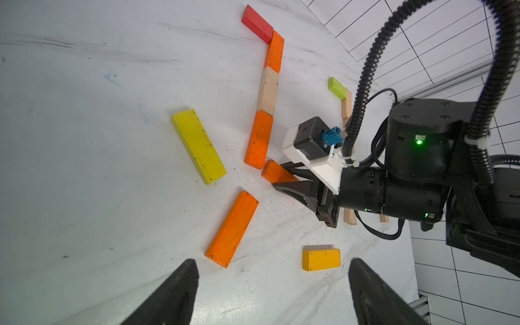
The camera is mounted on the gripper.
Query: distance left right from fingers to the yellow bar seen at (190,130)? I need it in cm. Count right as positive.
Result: -9.5
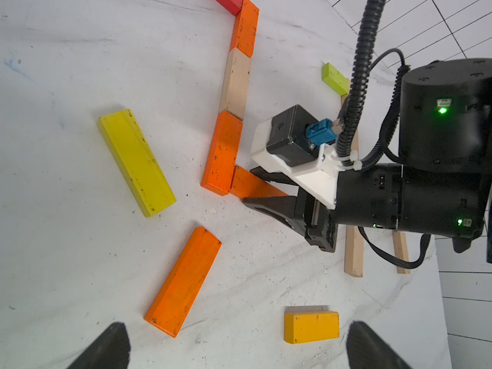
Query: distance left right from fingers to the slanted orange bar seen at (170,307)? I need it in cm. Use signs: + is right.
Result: -5.1
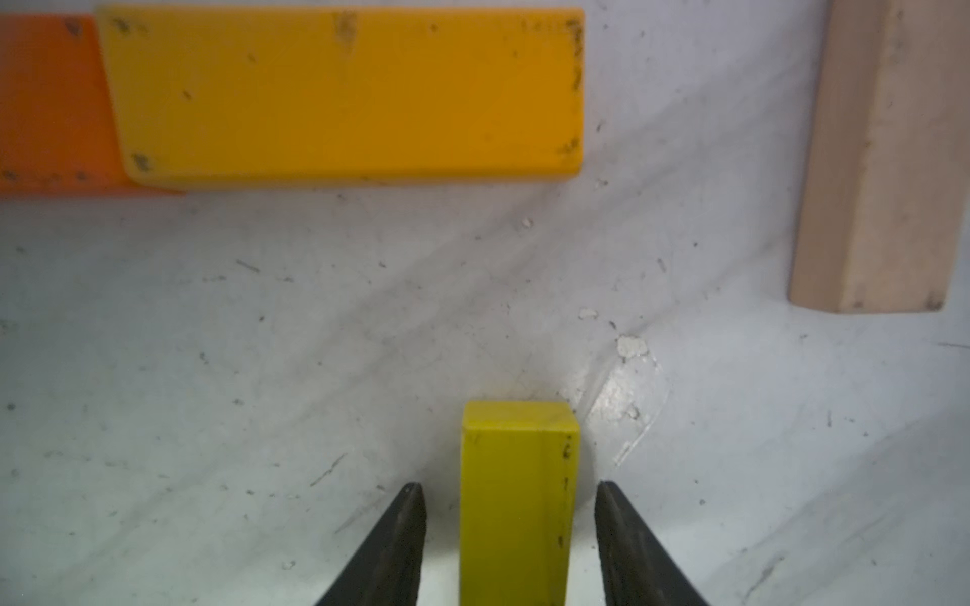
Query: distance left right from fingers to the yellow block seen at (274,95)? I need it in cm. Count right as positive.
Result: -4.4
